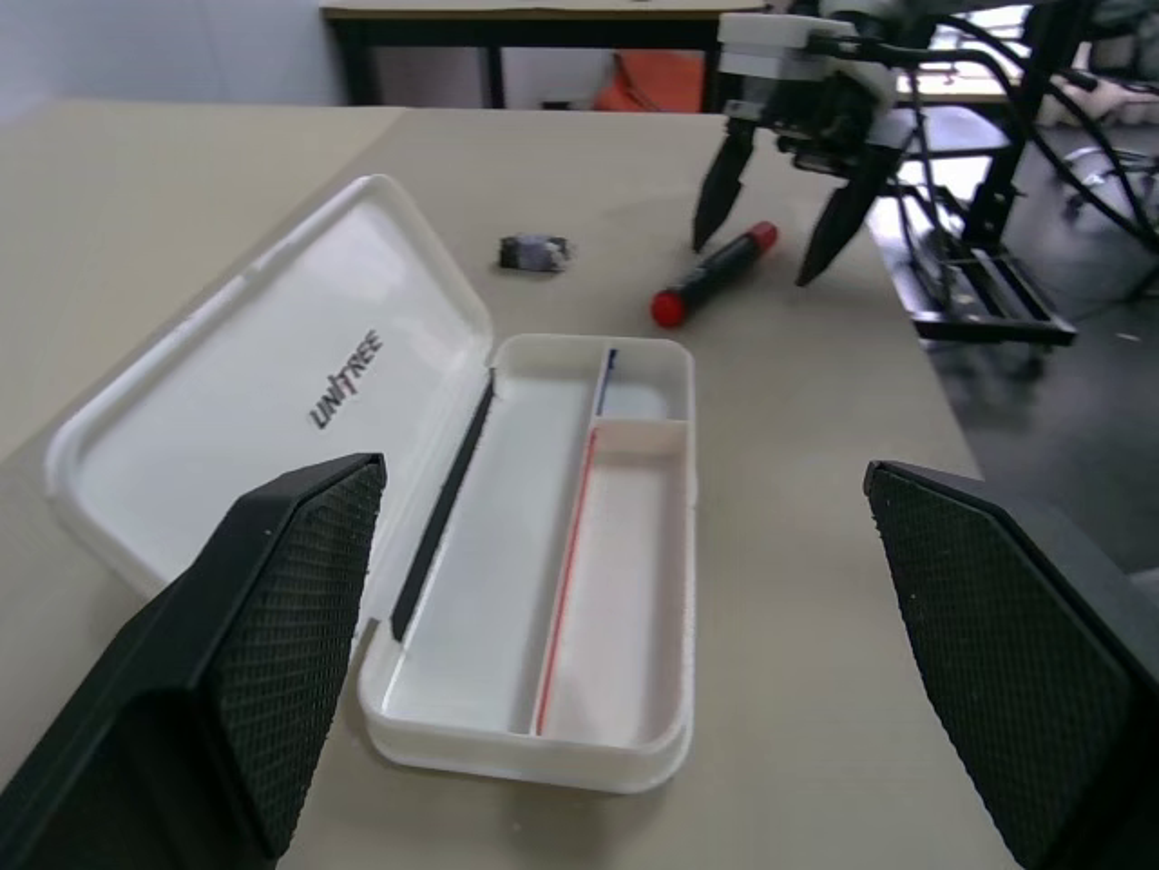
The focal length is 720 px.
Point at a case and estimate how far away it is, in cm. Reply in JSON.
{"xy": [529, 608], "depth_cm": 21.6}
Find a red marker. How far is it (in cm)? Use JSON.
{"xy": [674, 303], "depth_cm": 34.1}
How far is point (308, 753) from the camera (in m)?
0.074
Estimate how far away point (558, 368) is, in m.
0.316
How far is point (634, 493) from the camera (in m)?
0.254
